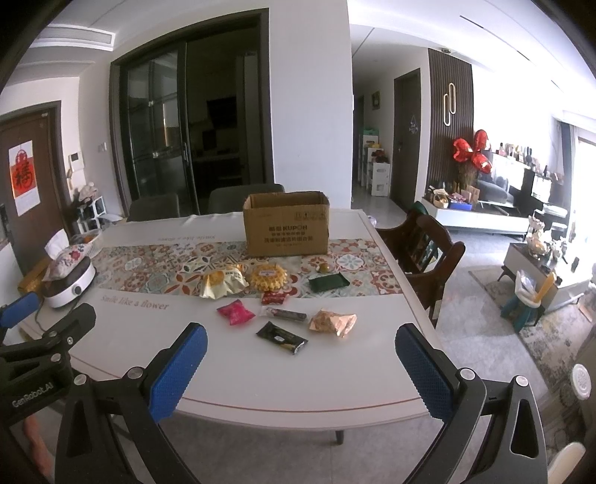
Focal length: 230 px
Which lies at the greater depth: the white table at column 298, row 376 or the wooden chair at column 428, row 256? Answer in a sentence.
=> I'd go with the wooden chair.
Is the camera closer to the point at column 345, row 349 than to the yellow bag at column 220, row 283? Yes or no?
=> Yes
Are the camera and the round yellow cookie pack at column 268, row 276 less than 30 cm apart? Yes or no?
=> No
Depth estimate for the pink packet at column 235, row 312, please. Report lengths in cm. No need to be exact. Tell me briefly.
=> Depth: 44 cm.
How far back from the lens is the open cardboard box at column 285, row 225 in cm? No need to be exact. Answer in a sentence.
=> Its depth is about 61 cm.
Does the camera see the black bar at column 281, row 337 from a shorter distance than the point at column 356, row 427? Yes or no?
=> No
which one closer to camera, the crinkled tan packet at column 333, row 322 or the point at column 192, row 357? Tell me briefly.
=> The point at column 192, row 357.
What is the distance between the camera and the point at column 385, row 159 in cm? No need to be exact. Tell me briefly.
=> Depth: 350 cm.
